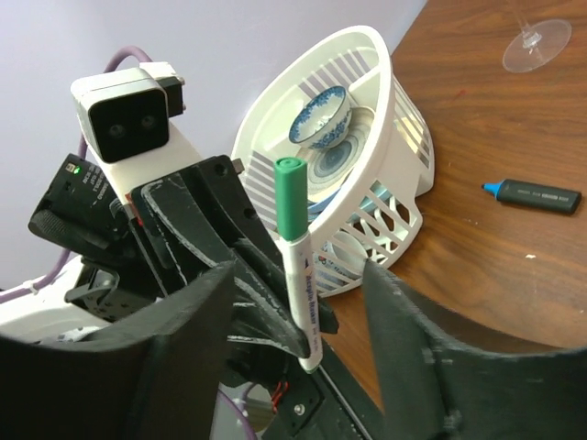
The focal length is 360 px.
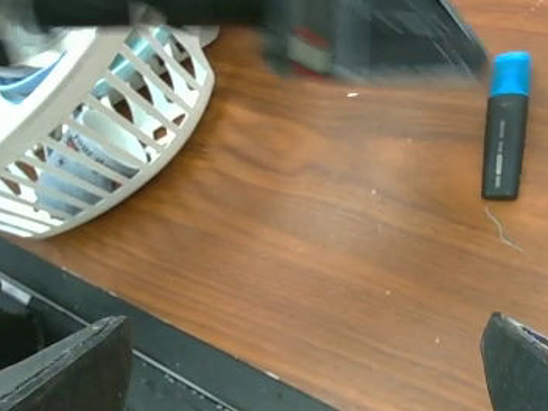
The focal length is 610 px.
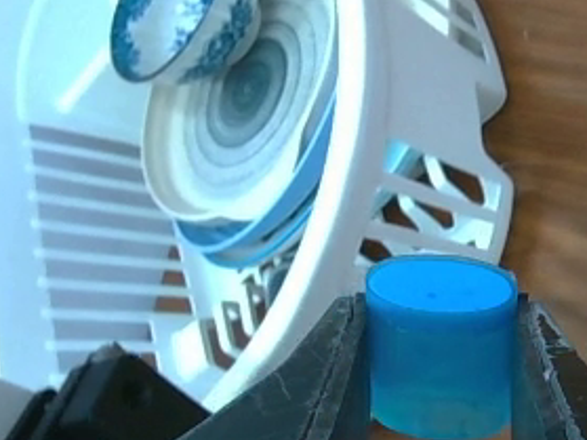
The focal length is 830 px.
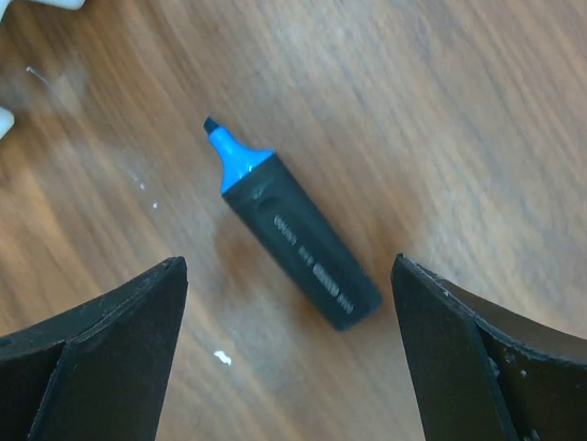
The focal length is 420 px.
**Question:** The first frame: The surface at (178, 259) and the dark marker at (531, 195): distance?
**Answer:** 13.9 in.

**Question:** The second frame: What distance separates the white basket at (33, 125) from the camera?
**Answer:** 16.8 in.

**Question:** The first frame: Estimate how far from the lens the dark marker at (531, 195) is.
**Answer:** 14.4 in.

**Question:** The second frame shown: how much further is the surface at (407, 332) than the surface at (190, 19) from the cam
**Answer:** 5.0 in.

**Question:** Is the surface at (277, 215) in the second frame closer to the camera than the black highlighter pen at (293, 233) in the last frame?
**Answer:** Nope.

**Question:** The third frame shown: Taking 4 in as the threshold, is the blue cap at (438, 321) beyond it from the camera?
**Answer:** Yep.

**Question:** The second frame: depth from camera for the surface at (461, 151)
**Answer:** 17.1 in.

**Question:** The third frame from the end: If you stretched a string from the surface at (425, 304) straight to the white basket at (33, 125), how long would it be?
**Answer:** 11.5 in.

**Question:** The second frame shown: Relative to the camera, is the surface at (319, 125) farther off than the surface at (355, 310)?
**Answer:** Yep.

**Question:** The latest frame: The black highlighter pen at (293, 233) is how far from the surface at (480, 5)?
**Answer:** 4.4 in.

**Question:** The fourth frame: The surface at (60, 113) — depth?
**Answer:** 7.0 in.

